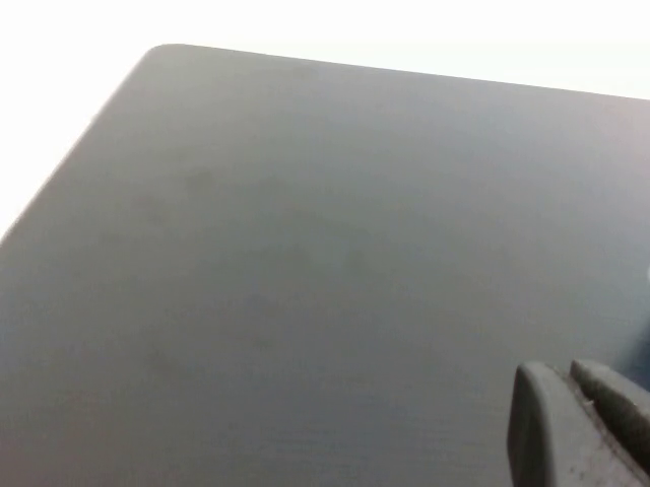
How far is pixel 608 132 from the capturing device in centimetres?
51.4

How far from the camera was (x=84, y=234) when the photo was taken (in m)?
0.316

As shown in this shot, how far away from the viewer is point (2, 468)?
201 mm

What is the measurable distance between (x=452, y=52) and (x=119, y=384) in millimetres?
480

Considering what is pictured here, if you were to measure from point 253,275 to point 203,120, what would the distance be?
0.650 feet

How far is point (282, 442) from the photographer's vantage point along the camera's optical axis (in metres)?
0.217

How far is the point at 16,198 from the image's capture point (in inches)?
13.42

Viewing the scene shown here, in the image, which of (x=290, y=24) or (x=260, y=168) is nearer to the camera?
(x=260, y=168)

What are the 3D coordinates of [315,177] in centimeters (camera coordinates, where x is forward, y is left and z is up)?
(39.3, 0.8, 4.7)

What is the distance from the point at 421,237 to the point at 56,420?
0.666 feet

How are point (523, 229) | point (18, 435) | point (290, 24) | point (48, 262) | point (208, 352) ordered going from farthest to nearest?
point (290, 24)
point (523, 229)
point (48, 262)
point (208, 352)
point (18, 435)

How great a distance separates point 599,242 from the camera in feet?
1.168

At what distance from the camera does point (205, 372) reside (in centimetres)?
24.2

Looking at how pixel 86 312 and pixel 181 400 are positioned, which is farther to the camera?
pixel 86 312

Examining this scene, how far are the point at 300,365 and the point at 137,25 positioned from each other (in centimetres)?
47.9

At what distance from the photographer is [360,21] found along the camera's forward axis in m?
0.588

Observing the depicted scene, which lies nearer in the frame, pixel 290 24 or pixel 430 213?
pixel 430 213

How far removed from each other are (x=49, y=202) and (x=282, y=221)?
0.417 ft

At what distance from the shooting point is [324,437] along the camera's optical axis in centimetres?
22.0

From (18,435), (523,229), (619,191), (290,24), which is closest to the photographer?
(18,435)

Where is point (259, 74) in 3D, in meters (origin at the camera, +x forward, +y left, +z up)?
(0.554, 0.061, 0.157)

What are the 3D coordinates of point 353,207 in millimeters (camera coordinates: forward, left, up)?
(364, -16, 25)

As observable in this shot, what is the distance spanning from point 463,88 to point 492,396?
39.7 centimetres
